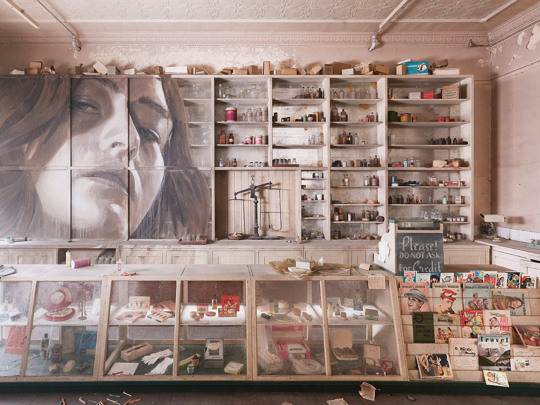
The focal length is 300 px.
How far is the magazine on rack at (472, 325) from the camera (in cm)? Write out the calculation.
Edges: (472, 310), (472, 338)
Actual size ~ 21.6 cm
Size in pixels = 338 - 310 = 28 px
Depth = focal length * actual size / size in pixels = 300 * 21.6 / 28 = 231.4 cm
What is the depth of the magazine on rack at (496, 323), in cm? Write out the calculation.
Edges: (483, 310), (513, 341)
Actual size ~ 33.1 cm
Size in pixels = sqrt((513 - 483)**2 + (341 - 310)**2) = 43 px
Depth = focal length * actual size / size in pixels = 300 * 33.1 / 43 = 230.9 cm
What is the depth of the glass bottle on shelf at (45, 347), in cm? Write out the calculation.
Edges: (45, 333), (44, 359)
Actual size ~ 20.8 cm
Size in pixels = sqrt((45 - 44)**2 + (359 - 333)**2) = 26 px
Depth = focal length * actual size / size in pixels = 300 * 20.8 / 26 = 240.0 cm
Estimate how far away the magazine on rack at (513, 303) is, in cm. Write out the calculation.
Edges: (492, 302), (528, 302)
Actual size ~ 28.3 cm
Size in pixels = 528 - 492 = 36 px
Depth = focal length * actual size / size in pixels = 300 * 28.3 / 36 = 235.8 cm
